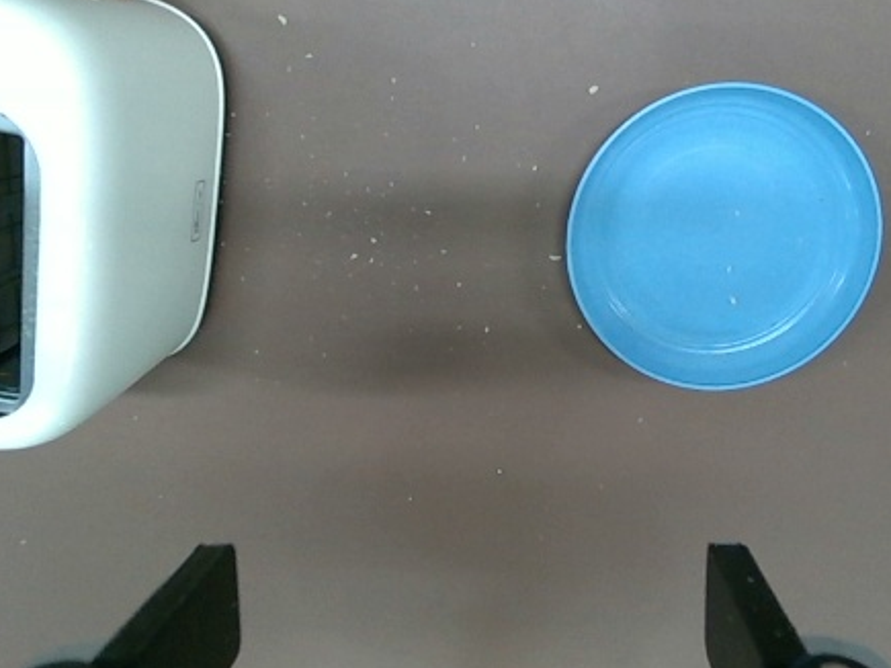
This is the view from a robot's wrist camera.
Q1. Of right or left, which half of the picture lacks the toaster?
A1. Right

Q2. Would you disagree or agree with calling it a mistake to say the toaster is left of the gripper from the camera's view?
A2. Disagree

